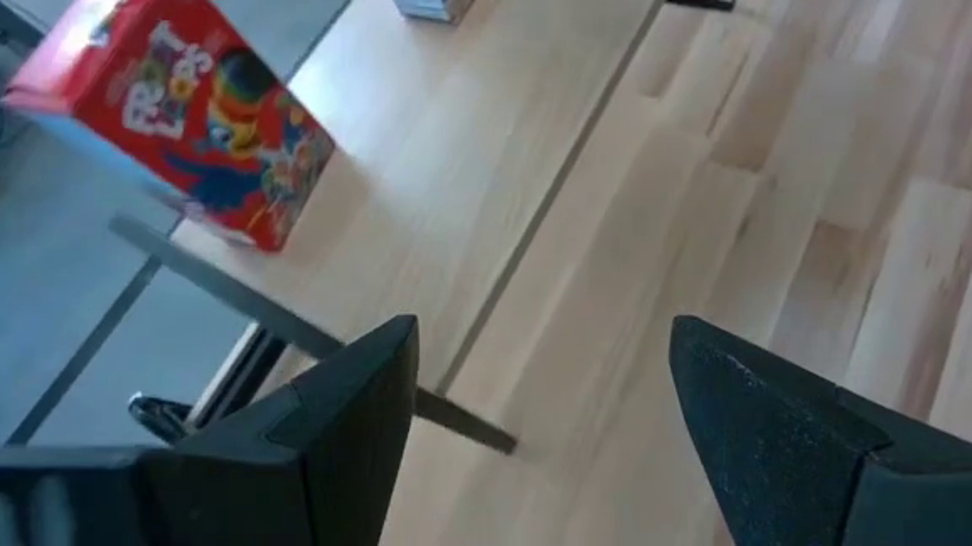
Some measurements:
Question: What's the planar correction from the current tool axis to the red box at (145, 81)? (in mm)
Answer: left: 147 millimeters, up: 44 millimeters

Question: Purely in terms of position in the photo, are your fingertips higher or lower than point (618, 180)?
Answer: lower

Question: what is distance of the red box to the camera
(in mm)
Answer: 207 millimeters

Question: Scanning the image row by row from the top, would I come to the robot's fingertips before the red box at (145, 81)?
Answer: no

